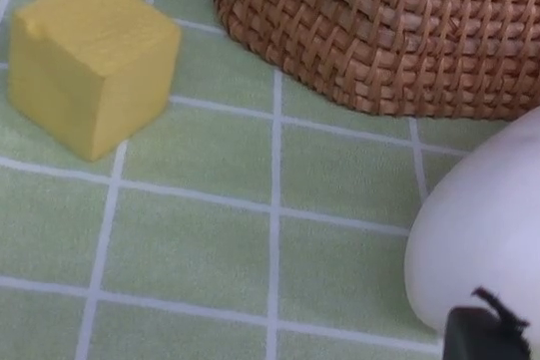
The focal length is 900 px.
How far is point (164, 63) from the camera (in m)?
0.267
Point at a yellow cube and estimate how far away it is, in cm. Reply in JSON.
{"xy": [92, 38], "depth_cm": 25.0}
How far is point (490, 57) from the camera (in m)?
0.295
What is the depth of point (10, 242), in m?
0.242
